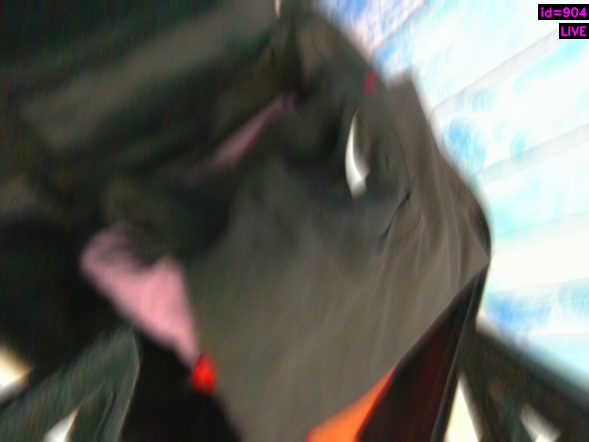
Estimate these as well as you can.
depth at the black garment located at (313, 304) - 18.7 cm
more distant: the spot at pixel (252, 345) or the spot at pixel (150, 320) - The spot at pixel (150, 320)
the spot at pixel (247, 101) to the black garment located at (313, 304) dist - 23.2 cm
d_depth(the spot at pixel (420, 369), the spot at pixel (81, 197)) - 8.4 cm
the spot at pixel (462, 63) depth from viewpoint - 36.0 cm
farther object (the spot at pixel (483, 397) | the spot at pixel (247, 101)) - The spot at pixel (247, 101)
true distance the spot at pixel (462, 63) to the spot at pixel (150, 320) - 36.7 cm
